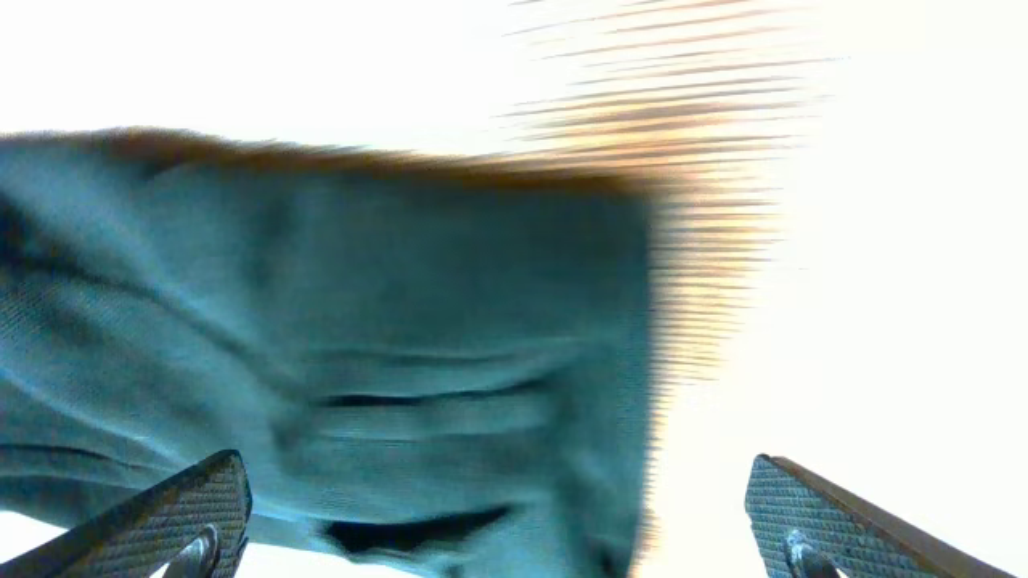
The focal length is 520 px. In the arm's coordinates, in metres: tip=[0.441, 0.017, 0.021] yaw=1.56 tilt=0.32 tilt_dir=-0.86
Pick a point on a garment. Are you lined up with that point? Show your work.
Garment: at (365, 326)
Going straight down, the gripper lands at: (525, 417)
Offset right in the picture ≈ -0.030 m
Offset up in the picture ≈ 0.022 m
Picture right, in the arm's axes = (cos(yaw), sin(yaw)) = (cos(1.56), sin(1.56)) = (0.011, 1.000)
Picture up, in the arm's axes = (-sin(yaw), cos(yaw)) = (-1.000, 0.011)
Move = offset right × picture right + offset up × picture up = -0.030 × (0.011, 1.000) + 0.022 × (-1.000, 0.011) = (-0.022, -0.030) m
Goal = tip + move = (0.441, 0.017) + (-0.022, -0.030) = (0.419, -0.013) m
Distance to move = √((-0.022)² + (-0.030)²) = 0.037 m
Lined up (within 0.02 m)? 0.037 ≥ 0.02, so no
